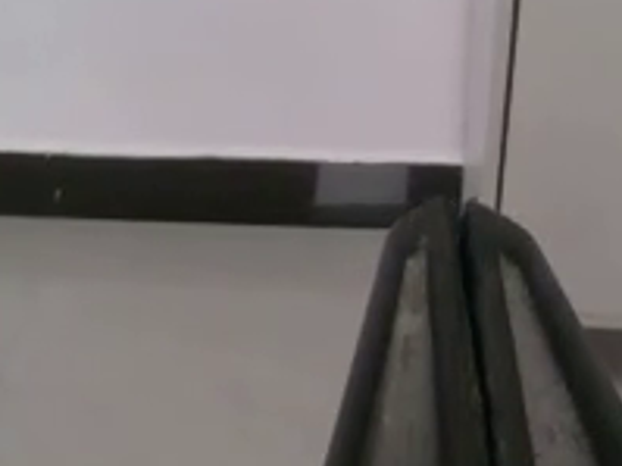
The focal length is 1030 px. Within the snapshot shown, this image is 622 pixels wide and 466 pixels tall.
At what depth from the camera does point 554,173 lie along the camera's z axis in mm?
642

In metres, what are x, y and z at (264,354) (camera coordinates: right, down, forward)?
(-0.042, 0.109, 0.905)

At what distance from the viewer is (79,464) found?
820 mm

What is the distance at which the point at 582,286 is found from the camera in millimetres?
695

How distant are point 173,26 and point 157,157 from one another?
0.447 ft

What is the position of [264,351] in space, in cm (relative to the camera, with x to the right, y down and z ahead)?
(-4.3, 10.6, 90.8)

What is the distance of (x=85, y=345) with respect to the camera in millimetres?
920

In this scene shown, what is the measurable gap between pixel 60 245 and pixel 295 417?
0.320 m

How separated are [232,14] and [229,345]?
292 millimetres

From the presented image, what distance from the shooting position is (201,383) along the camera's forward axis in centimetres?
88.1

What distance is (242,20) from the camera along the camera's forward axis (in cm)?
91.4

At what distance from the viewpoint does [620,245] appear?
67.5 centimetres

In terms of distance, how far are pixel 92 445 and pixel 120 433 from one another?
2.5cm

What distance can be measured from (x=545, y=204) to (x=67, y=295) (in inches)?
19.63

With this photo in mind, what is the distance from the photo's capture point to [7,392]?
2.891 feet

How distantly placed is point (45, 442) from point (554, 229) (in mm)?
448

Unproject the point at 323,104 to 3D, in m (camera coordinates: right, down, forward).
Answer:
(0.011, -0.118, 0.957)

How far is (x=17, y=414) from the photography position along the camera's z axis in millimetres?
862
